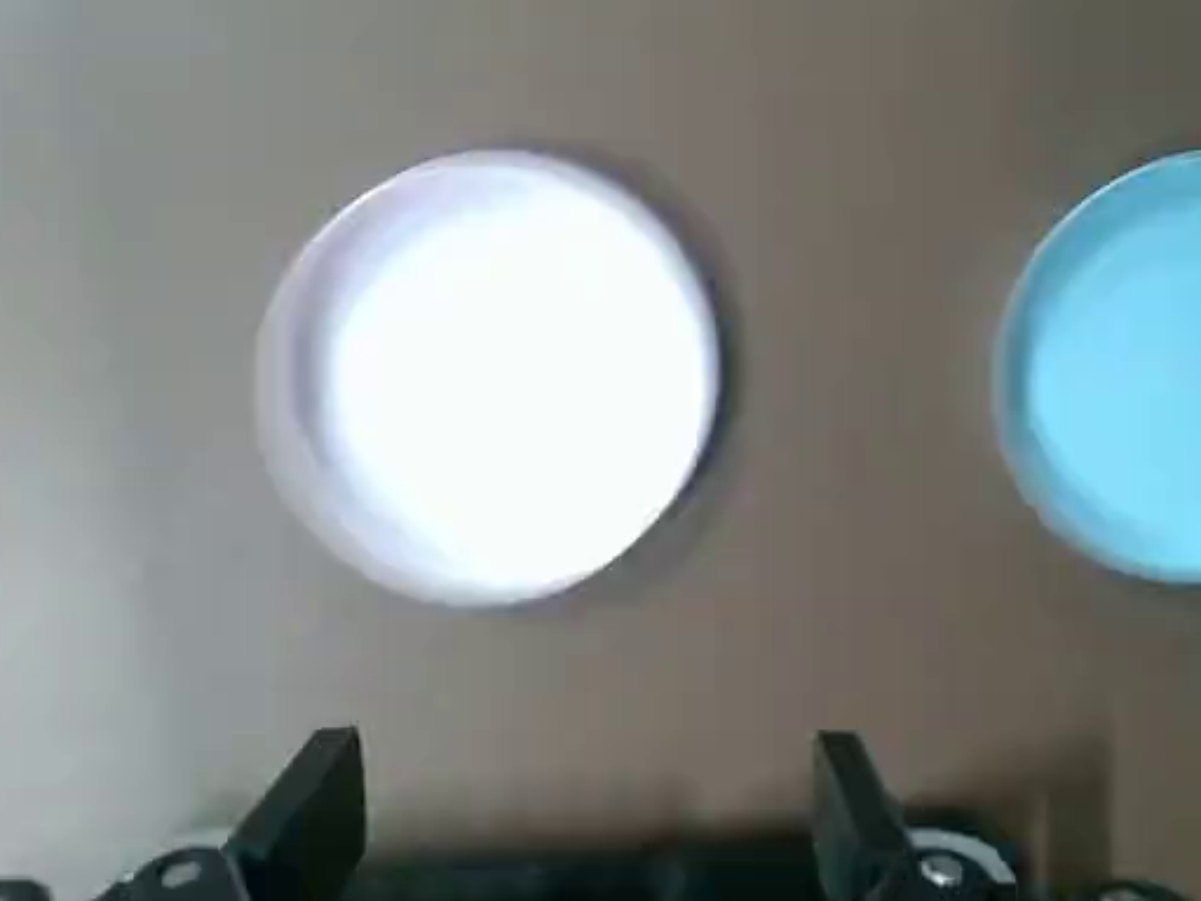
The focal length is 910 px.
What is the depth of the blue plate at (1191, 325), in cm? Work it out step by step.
Actual size: about 19.4 cm
Edge pixels: (1191, 151), (1191, 583)
Size in pixels = 583 - 151 = 432 px
Depth = focal length * actual size / size in pixels = 910 * 19.4 / 432 = 40.9 cm
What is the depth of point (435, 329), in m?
0.400
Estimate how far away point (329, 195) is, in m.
0.395
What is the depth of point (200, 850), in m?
0.106
